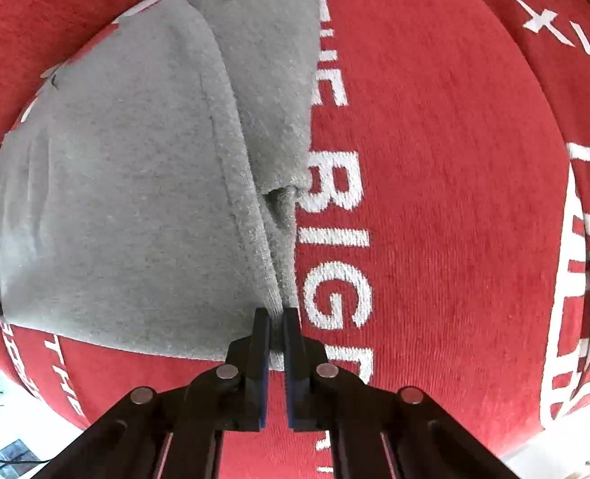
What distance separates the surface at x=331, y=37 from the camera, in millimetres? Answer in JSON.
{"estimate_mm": 135}

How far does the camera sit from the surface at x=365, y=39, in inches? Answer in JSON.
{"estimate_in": 5.2}

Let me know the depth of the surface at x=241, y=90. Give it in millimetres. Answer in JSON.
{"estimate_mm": 119}

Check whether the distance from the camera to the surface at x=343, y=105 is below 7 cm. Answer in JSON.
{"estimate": false}

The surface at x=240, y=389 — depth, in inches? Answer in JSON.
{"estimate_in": 2.9}

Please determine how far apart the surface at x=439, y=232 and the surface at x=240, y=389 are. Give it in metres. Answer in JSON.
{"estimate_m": 0.110}

